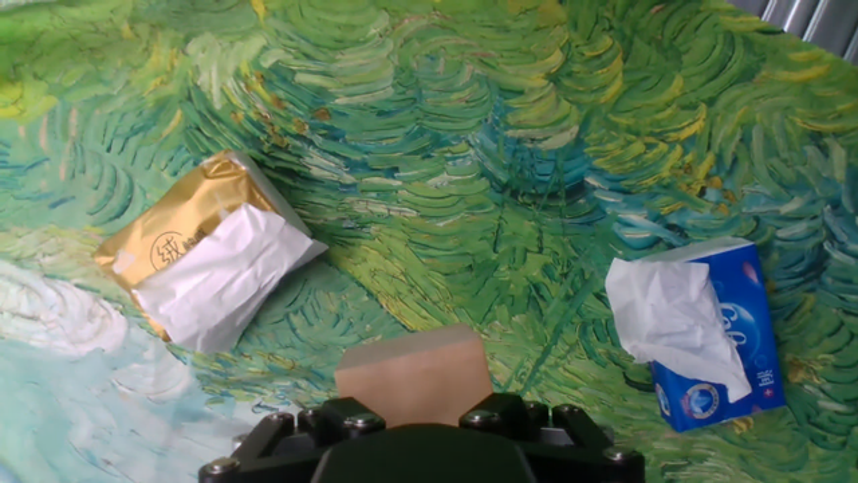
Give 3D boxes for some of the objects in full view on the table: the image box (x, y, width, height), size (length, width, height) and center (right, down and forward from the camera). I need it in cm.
blue tissue pack: [642, 237, 144, 195], [14.3, 9.4, 4.8], [22.2, 7.2, 49.7] cm

